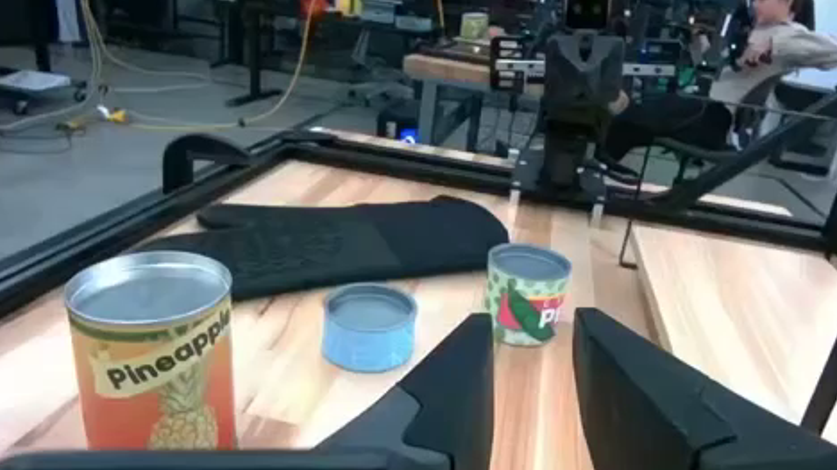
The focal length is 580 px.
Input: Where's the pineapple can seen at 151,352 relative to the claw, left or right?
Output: Left.
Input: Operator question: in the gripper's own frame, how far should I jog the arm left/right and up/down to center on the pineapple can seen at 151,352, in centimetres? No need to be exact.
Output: 15 cm left and 7 cm down.
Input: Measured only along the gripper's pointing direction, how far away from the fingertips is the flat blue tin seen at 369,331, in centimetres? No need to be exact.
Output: 23 cm.
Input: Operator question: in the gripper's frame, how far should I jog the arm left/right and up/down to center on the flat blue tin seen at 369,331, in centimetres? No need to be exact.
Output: 8 cm left and 13 cm down.
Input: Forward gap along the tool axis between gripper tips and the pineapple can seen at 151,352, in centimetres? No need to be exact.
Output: 11 cm.
